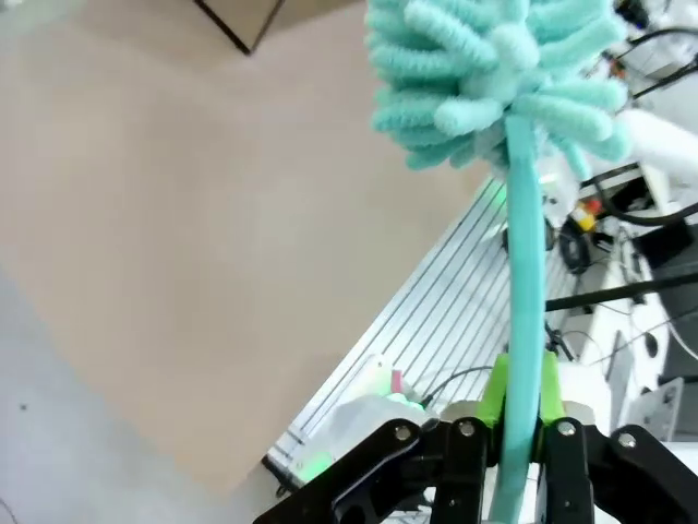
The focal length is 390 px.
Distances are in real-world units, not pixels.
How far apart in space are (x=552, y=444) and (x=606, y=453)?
0.02 m

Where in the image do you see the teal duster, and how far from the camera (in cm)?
(496,76), 10.6 cm

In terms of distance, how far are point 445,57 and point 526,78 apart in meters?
0.03

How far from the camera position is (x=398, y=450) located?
97mm

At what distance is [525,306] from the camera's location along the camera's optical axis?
4.22 inches

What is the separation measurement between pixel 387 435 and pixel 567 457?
4.9 cm

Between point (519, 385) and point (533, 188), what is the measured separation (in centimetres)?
5.8

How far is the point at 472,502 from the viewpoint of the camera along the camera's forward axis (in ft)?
0.25

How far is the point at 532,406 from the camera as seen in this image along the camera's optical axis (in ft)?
0.34

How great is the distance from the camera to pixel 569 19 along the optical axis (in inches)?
4.04

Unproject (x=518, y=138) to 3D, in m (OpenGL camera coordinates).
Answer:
(0.049, 0.044, -0.107)

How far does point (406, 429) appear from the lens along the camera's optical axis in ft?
0.34

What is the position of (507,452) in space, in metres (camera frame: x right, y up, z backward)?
(0.046, -0.051, -0.106)

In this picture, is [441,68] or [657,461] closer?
[657,461]

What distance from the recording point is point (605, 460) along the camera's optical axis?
8.5cm

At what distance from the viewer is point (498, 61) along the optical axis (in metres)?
0.10
